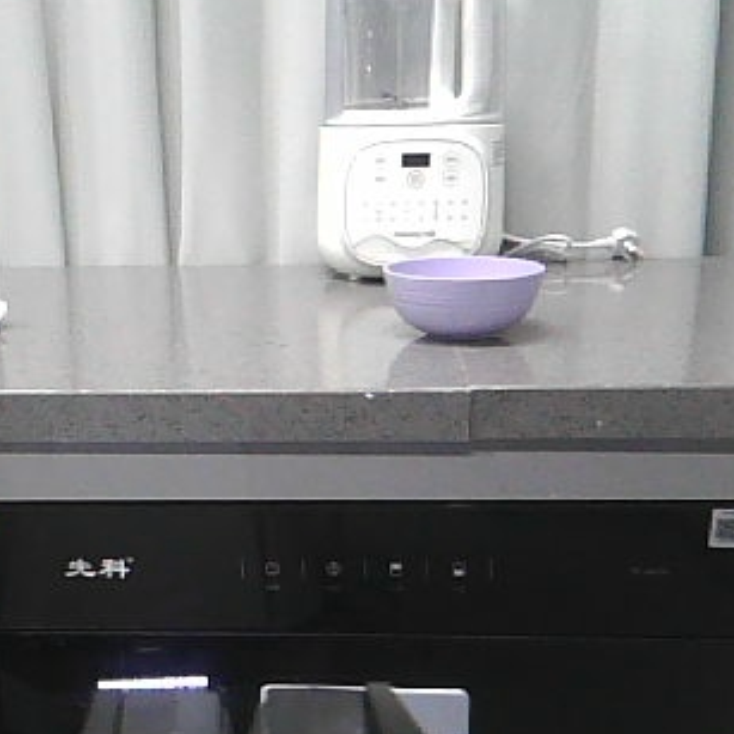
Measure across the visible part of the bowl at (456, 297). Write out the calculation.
Actual size: about 11.3 cm
Endpoints: (393, 297), (534, 297)
Size in the image = 534 - 393 = 141 px
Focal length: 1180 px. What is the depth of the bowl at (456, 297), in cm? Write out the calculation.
Depth = focal length * actual size / size in the image = 1180 * 11.3 / 141 = 94.6 cm
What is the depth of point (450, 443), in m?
0.86
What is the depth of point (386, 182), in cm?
123.6
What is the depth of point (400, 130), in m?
1.23
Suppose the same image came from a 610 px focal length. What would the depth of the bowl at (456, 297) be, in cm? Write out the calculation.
Depth = focal length * actual size / size in the image = 610 * 11.3 / 141 = 48.9 cm
